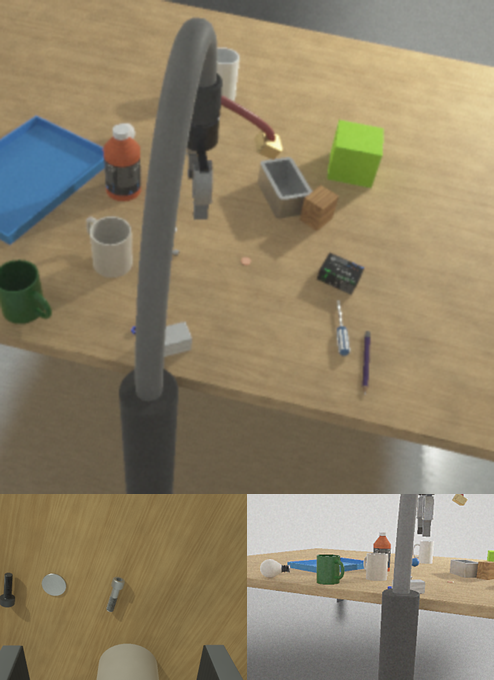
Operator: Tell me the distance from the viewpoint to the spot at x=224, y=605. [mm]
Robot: 295 mm
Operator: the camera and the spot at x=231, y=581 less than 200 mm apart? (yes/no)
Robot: no
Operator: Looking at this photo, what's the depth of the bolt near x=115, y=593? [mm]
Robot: 279 mm
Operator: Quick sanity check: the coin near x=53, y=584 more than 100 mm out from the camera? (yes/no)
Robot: yes
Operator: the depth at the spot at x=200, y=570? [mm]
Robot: 277 mm
